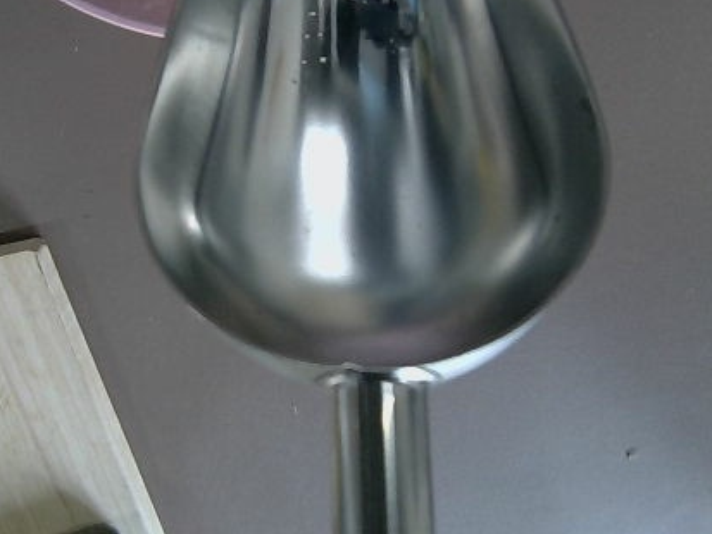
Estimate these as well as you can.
Q: What is the depth value of the spot at pixel x=45, y=136? In centimeters, please.
A: 35.5
Q: How far away from the viewer does the spot at pixel x=326, y=321 sit? In centimeters, please.
A: 11.9
Q: Please tell me the depth of the spot at pixel x=552, y=474 as seen from the camera. In centimeters, please.
A: 46.4
Q: Compute the norm of the vector from the spot at pixel x=457, y=269 to the spot at pixel x=635, y=359. In centimeters, please.
A: 34.9
Q: Which one is less deep in the scene, the spot at pixel x=635, y=359 or the spot at pixel x=169, y=223?
A: spot at pixel x=169, y=223
Q: Quick one: depth of the spot at pixel x=457, y=269? In centimeters, please.
A: 12.0
Q: So how far is the spot at pixel x=45, y=136 from the spot at pixel x=326, y=321? In centimeters, please.
A: 28.1
Q: What's the distance to the spot at pixel x=593, y=488 from the camera position? In centimeters, please.
A: 47.2
